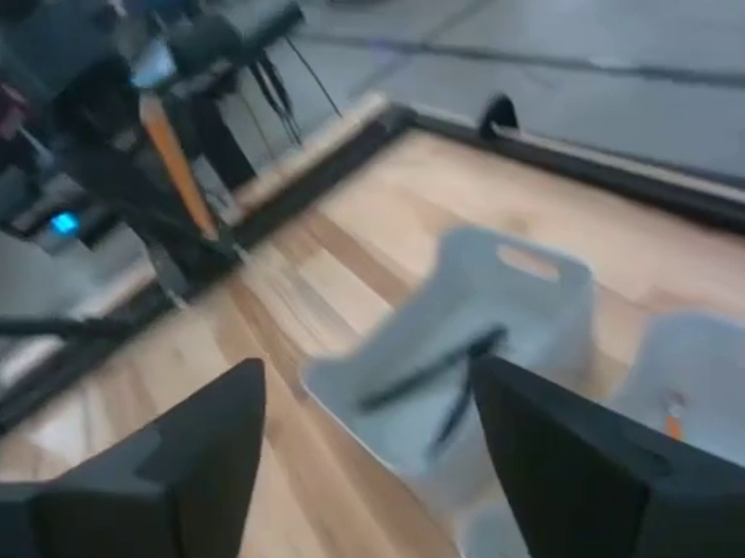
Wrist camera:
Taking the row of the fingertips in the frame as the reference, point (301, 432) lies below it.
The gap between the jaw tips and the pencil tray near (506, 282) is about 36.1 cm.
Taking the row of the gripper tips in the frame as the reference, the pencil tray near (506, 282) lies above it.
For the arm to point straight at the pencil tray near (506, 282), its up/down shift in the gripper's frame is 9.4 cm down.
